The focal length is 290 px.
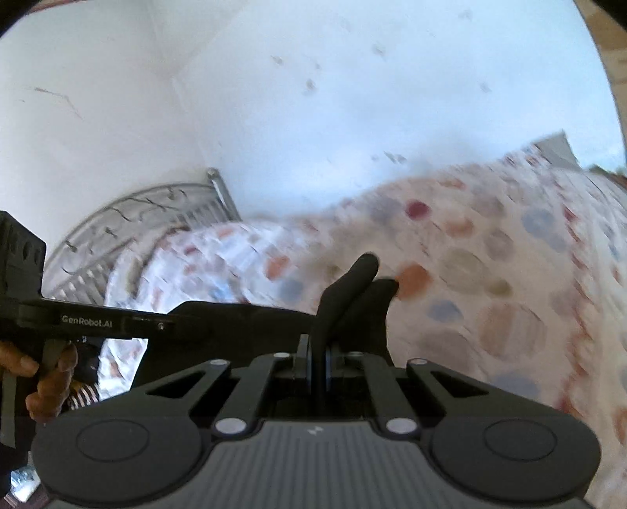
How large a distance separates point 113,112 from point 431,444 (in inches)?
83.29

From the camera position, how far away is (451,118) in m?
1.010

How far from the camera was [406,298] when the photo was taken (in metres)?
0.400

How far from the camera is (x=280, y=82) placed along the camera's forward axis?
4.260 feet

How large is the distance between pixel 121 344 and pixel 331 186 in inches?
48.54

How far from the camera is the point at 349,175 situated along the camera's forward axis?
141.5cm

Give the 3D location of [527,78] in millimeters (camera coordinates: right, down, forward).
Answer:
(839, -769, 726)

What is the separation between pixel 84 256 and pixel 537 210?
178.9 cm

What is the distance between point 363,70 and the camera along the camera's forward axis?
42.39 inches

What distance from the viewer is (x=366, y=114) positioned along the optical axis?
1195mm

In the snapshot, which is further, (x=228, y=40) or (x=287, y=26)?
(x=228, y=40)

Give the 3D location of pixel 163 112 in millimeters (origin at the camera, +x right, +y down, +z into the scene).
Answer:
(-1058, -1106, 1598)

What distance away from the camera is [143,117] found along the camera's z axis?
148.2cm

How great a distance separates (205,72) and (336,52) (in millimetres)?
939

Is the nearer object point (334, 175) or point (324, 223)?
point (324, 223)

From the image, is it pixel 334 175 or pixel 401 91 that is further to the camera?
pixel 334 175

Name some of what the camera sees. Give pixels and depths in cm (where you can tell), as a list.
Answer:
- garment (349, 290)
- white wall (314, 98): 127.1 cm

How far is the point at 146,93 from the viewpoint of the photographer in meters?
1.480
